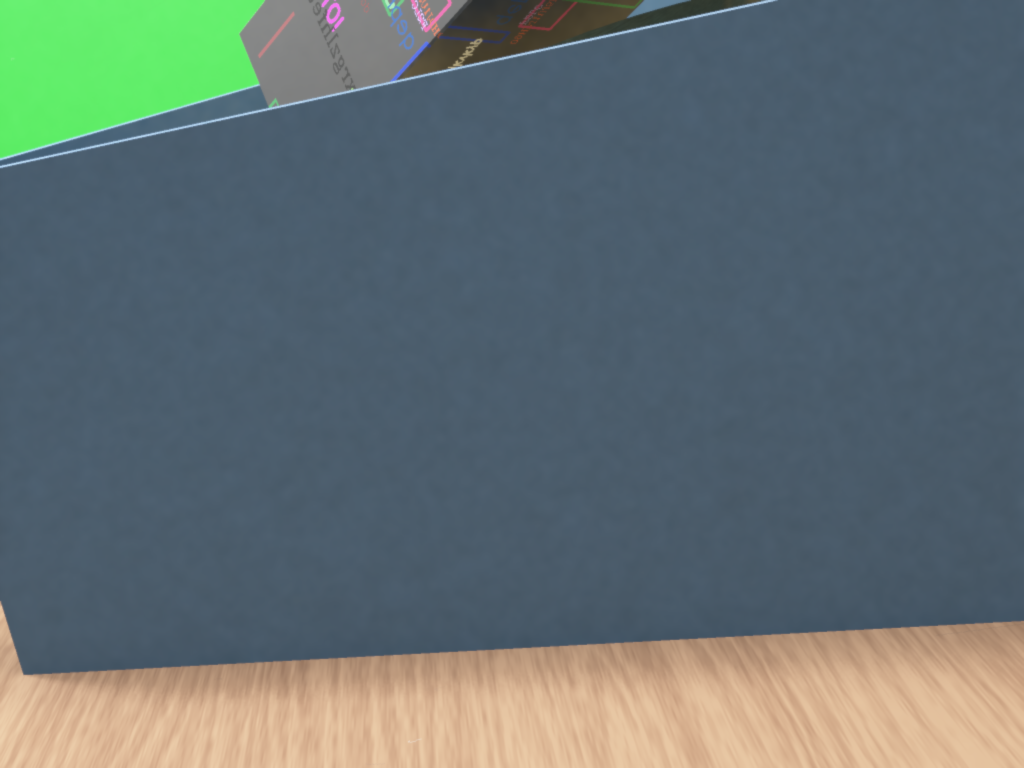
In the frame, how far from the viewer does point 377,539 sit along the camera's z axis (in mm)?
545

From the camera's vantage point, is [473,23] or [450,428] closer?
[450,428]

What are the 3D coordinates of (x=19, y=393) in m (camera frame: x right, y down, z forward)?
(-0.160, 0.003, 0.583)

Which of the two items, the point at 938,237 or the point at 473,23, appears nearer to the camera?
the point at 938,237

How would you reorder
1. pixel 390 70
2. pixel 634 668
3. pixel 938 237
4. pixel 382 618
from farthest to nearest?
pixel 390 70
pixel 382 618
pixel 634 668
pixel 938 237

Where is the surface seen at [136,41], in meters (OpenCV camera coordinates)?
(-0.265, -0.241, 1.270)

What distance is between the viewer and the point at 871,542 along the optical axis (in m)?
0.482

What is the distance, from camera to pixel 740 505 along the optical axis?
0.494 metres

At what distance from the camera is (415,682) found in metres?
0.529

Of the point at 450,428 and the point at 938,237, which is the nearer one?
the point at 938,237

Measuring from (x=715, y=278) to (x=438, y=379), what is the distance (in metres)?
0.090

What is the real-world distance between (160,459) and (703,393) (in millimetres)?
183

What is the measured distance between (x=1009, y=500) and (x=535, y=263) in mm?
141

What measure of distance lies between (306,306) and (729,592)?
148 millimetres

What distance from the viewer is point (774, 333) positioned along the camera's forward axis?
18.71 inches

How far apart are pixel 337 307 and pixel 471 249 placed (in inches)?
1.90

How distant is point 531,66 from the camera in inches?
18.90

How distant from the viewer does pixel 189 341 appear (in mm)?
551

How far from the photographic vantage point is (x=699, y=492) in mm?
498

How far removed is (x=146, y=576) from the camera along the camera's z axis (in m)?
0.585

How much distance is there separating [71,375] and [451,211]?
0.489 feet

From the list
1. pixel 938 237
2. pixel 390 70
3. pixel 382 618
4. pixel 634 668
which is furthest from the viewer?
pixel 390 70

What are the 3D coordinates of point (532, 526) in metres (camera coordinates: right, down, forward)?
(0.006, 0.041, 0.522)
